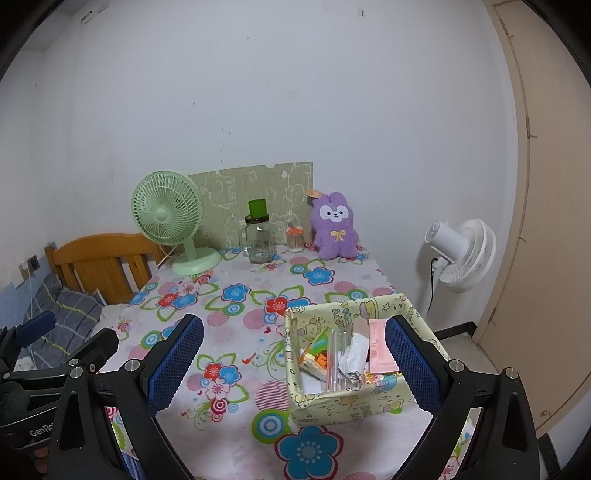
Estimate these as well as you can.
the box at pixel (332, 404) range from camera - 0.203 m.
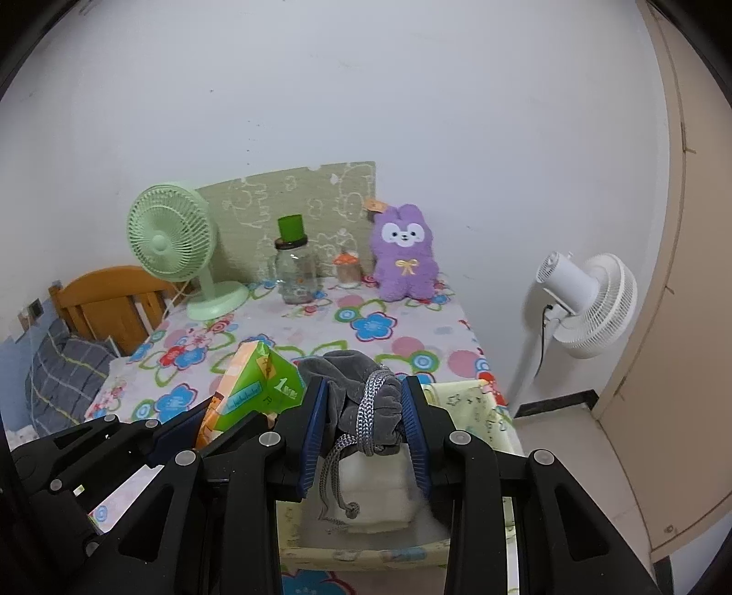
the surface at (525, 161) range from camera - 0.543 m.
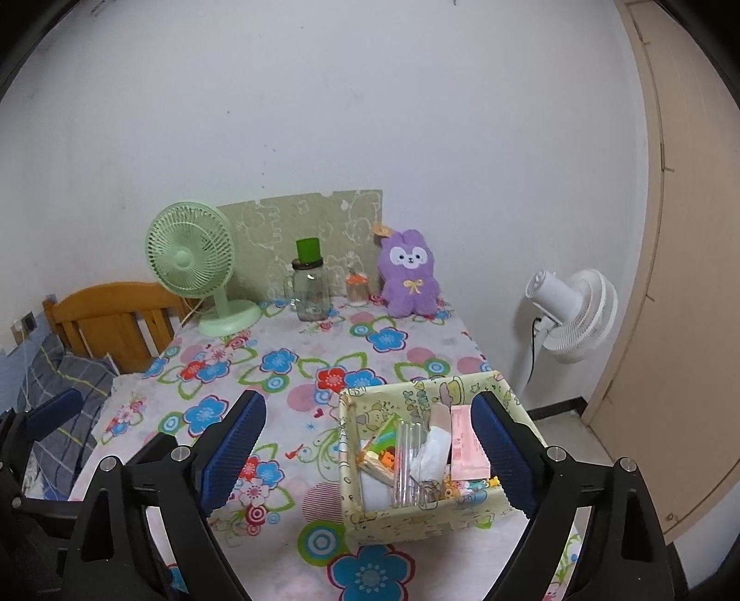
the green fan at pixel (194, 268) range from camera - 0.487 m.
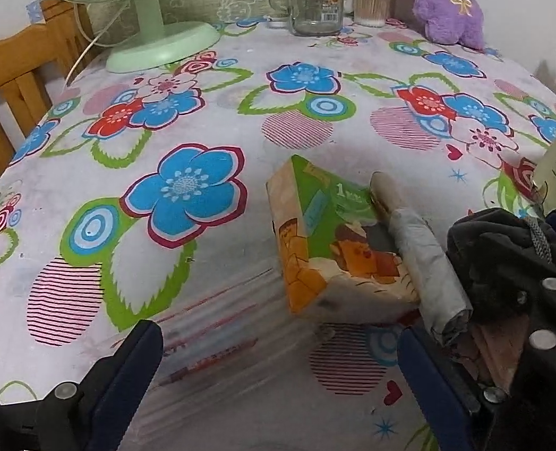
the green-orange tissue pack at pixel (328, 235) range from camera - 0.123 m.
